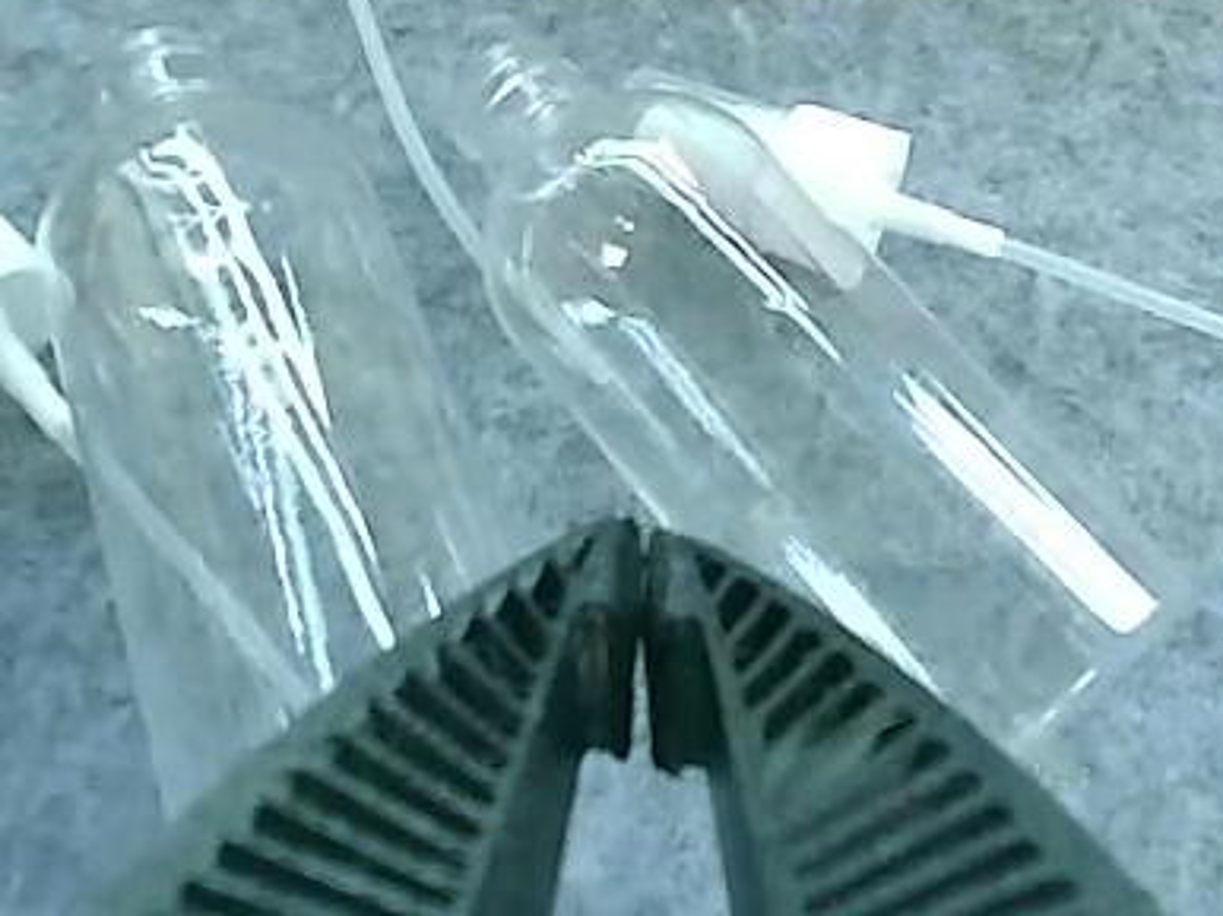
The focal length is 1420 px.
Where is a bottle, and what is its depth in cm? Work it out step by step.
Pixel: (777, 394)
Opposite edges: (486, 102), (1072, 699)
Apparent span = √((1072 − 486)² + (699 − 102)²) = 837 px
Physical span ≈ 12.0 cm
Depth = focal length × physical span / apparent span = 1420 × 12.0 / 837 = 20.4 cm
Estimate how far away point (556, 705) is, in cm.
10.6
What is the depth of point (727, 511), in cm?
18.9
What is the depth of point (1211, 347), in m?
0.21
